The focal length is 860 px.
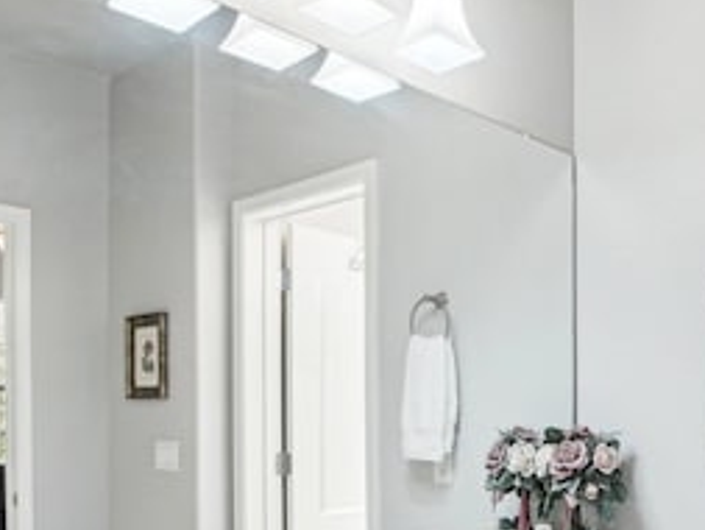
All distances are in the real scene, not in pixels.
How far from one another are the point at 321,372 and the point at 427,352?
0.33m

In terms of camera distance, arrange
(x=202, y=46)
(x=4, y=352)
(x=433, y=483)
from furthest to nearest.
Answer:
(x=433, y=483)
(x=202, y=46)
(x=4, y=352)

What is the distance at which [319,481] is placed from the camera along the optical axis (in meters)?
1.85

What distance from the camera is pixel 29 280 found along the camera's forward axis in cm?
149

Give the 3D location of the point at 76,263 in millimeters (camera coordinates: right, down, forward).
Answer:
(-435, 9, 1535)

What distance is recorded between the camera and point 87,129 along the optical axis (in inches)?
62.0

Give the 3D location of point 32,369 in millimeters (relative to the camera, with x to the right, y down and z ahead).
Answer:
(-492, 175, 1472)

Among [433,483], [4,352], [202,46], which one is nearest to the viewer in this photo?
[4,352]

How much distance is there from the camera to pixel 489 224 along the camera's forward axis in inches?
88.0

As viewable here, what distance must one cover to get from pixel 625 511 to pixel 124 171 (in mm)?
1438

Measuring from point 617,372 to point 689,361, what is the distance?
21 cm

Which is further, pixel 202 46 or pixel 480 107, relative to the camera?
pixel 480 107

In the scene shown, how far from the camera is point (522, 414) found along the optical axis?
7.28 ft

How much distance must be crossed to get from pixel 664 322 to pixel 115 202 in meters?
1.32

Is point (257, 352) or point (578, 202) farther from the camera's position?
point (578, 202)

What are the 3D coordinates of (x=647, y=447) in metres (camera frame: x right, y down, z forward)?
(0.77, 0.47, 2.10)

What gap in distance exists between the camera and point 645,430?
83.1 inches

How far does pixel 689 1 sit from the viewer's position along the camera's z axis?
2.19m

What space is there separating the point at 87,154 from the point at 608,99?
1.38 metres

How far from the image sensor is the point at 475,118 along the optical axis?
7.17 ft

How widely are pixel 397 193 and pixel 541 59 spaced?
0.63 metres

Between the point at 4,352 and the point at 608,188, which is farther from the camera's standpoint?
the point at 608,188

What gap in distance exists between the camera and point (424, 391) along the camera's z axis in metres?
2.09
